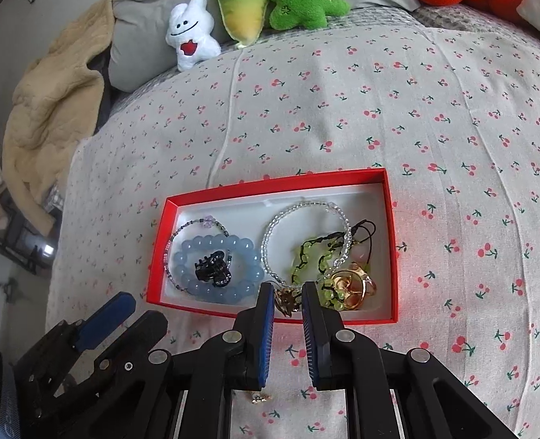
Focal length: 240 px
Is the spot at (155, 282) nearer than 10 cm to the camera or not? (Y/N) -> N
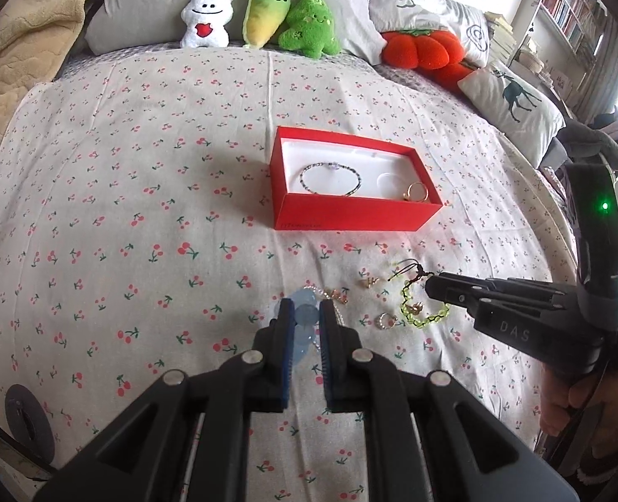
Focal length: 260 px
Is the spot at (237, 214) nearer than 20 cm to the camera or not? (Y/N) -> N
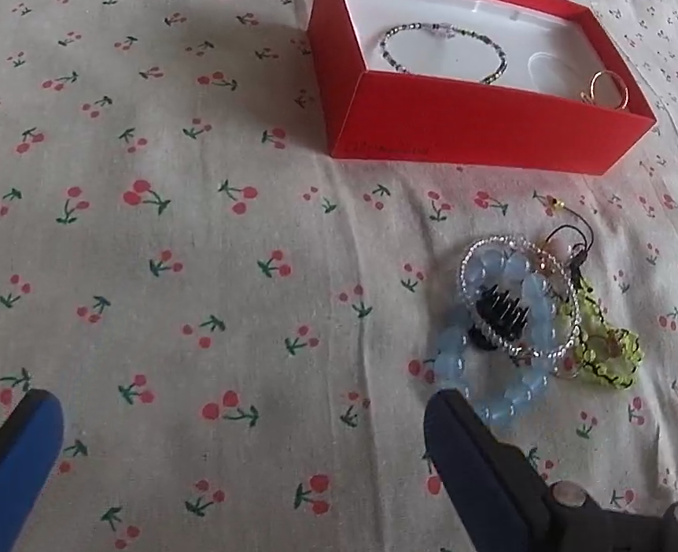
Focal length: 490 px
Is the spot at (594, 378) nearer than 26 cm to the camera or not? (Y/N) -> Y
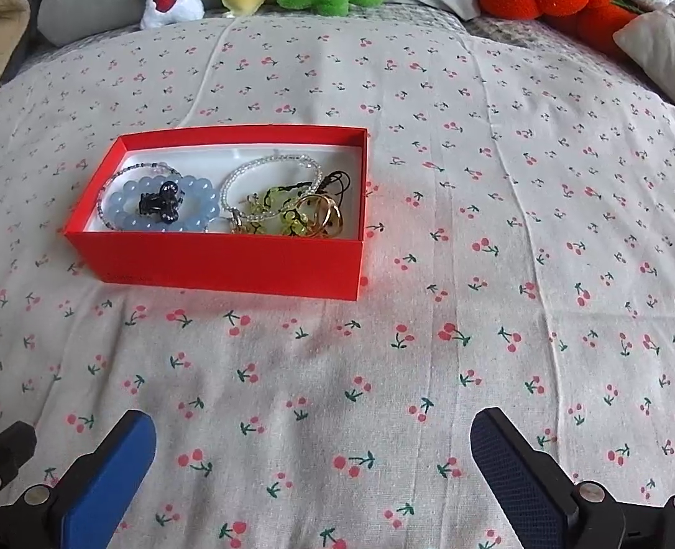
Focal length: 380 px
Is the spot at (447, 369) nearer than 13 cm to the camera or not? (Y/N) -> N
